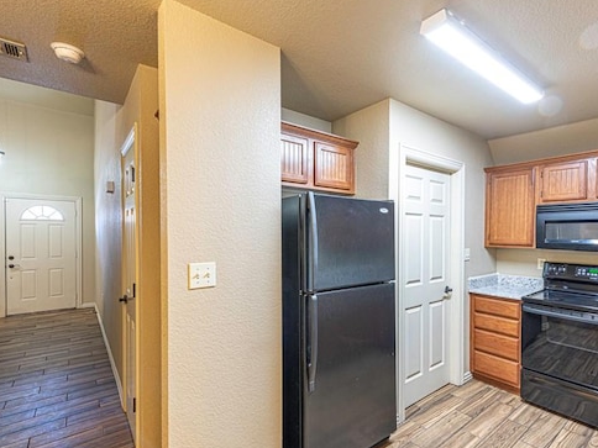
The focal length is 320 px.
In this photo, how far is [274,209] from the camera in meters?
1.85

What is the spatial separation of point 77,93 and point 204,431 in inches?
99.0

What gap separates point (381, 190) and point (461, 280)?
1.38m

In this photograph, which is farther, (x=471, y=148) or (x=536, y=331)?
(x=471, y=148)

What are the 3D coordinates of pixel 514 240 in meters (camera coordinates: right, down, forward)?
(2.24, 0.17, 3.11)

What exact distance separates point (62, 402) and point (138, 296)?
1807mm

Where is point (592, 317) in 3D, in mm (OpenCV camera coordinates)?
(2272, 725, 2241)

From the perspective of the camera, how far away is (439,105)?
101 inches

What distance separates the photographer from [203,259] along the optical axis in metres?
1.62

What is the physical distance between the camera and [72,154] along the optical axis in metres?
6.64

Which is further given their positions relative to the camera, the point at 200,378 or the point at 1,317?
the point at 1,317

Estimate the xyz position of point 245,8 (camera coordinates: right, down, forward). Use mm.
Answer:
(-240, -1011, 1583)

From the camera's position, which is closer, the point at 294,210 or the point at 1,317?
the point at 294,210

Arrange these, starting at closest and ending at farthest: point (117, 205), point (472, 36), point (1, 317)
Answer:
1. point (472, 36)
2. point (117, 205)
3. point (1, 317)

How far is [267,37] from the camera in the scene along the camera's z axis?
181 cm

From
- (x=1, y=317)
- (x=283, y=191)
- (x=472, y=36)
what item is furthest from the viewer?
(x=1, y=317)

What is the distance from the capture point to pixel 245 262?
174cm

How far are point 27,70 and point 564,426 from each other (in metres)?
4.53

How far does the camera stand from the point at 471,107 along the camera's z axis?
256cm

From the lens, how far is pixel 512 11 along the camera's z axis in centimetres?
145

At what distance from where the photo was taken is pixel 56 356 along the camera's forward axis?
410cm

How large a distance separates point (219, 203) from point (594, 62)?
92.3 inches

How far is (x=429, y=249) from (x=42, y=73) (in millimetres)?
3135
